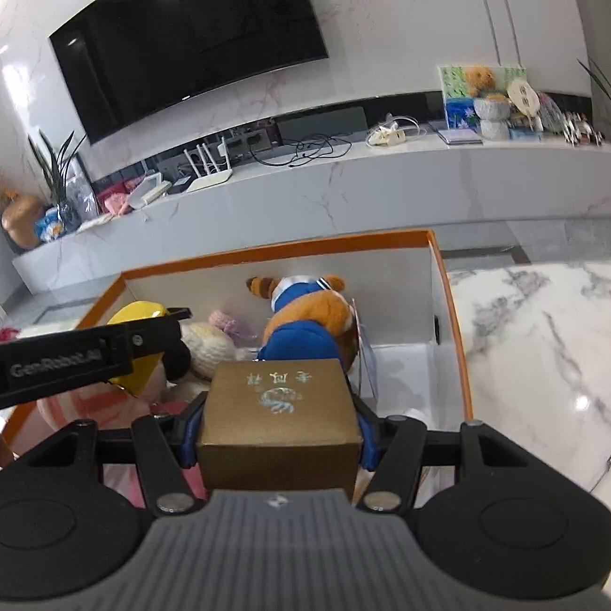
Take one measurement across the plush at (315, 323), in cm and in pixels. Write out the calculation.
Real size ~ 5.2 cm
Edge pixels: (266, 325), (355, 322)
Size in pixels = sqrt((355 - 266)**2 + (325 - 322)**2) = 89 px
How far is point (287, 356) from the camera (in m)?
0.179
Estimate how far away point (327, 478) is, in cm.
9.5
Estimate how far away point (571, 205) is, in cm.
100.7
